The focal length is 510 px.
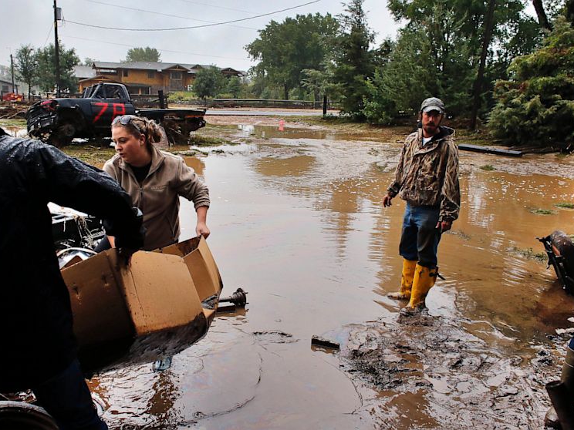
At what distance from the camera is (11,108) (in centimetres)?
2729

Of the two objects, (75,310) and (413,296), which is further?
(413,296)

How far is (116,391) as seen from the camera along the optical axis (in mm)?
3061

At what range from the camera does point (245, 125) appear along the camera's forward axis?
91.5ft

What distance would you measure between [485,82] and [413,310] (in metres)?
25.6

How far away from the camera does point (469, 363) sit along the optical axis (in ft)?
11.3

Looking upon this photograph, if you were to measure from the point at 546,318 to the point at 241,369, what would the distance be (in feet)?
8.64

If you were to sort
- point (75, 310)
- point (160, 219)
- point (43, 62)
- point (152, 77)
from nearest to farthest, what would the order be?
point (75, 310), point (160, 219), point (43, 62), point (152, 77)

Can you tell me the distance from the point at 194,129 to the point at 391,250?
1262 cm

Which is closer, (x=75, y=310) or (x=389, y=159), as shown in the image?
(x=75, y=310)

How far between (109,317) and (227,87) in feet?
179

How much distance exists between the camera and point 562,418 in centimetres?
268

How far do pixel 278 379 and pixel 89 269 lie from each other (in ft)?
5.55

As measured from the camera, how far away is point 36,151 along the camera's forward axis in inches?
64.3

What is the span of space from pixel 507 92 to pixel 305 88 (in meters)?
45.2

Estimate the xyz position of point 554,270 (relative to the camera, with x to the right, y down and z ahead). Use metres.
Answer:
(2.76, 0.58, 5.44)

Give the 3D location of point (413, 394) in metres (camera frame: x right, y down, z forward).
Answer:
(0.74, 1.06, 3.07)

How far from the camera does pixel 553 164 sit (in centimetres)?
1473

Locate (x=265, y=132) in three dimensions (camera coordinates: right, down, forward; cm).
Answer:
(-100, -382, 2375)

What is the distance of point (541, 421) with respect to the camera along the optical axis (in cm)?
281

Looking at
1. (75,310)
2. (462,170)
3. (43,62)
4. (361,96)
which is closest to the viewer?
(75,310)

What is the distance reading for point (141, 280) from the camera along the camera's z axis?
208 cm

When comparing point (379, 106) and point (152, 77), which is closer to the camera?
point (379, 106)
